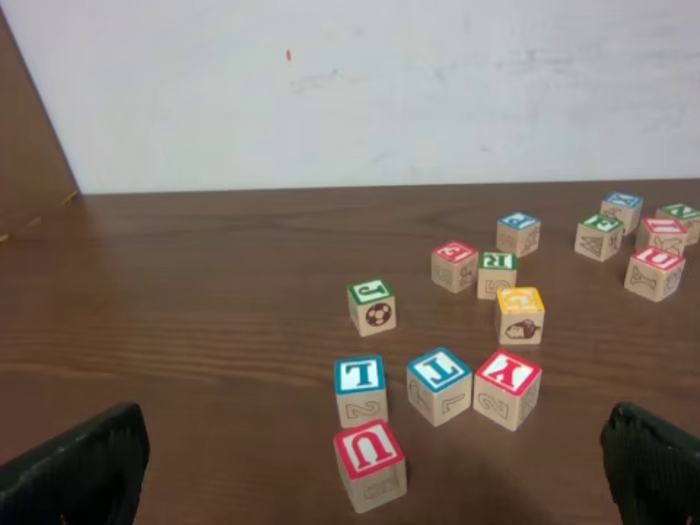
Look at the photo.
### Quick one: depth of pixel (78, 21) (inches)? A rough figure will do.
Approx. 23in

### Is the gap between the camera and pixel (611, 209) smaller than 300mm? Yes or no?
No

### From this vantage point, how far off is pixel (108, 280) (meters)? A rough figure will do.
Approx. 0.49m

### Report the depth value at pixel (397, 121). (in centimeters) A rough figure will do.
Approx. 58cm

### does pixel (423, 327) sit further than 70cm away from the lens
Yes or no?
No

